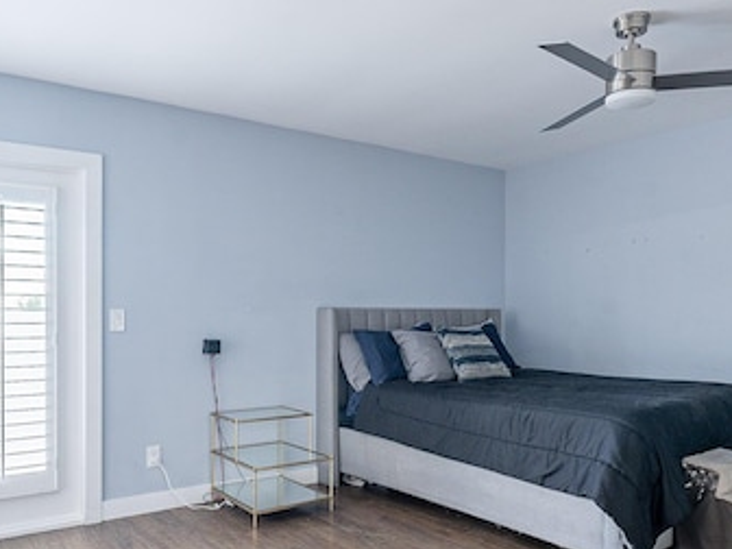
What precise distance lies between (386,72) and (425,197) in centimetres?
183

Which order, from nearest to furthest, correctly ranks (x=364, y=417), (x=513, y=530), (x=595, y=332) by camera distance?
(x=513, y=530) → (x=364, y=417) → (x=595, y=332)

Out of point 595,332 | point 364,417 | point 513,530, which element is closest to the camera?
point 513,530

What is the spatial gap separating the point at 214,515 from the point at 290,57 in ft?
8.54

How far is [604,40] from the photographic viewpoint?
3.13m

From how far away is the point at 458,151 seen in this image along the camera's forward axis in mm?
5155

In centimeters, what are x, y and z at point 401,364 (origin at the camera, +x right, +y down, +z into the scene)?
(24, 63, 437)

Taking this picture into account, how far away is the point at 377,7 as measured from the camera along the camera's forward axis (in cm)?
279

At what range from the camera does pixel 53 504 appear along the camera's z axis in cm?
343

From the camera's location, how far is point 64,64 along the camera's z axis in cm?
332

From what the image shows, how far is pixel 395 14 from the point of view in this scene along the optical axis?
9.35 ft

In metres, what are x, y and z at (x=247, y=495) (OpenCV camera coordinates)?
(-0.73, 1.35, 3.78)

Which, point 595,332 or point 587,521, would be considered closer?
point 587,521

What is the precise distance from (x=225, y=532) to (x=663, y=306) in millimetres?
3368

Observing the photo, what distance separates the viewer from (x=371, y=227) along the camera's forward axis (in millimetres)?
4885

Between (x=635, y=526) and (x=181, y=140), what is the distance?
3.25 m

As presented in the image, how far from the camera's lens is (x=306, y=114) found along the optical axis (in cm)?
419

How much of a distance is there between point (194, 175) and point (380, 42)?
152 cm

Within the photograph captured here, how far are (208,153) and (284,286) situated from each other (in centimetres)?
100

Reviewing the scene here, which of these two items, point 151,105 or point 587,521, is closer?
point 587,521

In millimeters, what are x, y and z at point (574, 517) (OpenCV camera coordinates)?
(962, 1135, 2937)

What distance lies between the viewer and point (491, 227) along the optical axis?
18.8 ft
